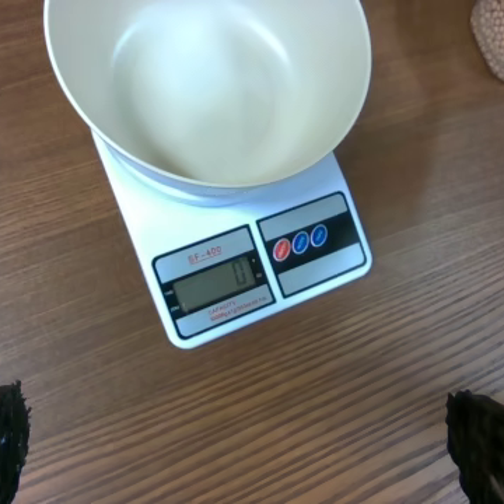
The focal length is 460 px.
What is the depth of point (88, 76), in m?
0.240
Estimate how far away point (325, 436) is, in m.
0.310
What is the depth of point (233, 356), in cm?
30.5
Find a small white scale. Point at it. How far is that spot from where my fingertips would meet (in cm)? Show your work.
Where the fingertips would meet: pixel (244, 413), depth ~ 9.5 cm
Small white scale: pixel (242, 258), depth ~ 29.7 cm
Forward = object depth - fingertip depth = 29.7 - 9.5 = 20.2 cm
Right of the fingertips ~ -0.3 cm
Down from the fingertips ~ -3.0 cm
Total distance = sqrt(forward**2 + right**2 + down**2) = sqrt(20.2**2 + (-0.3)**2 + (-3.0)**2) = 20.4 cm
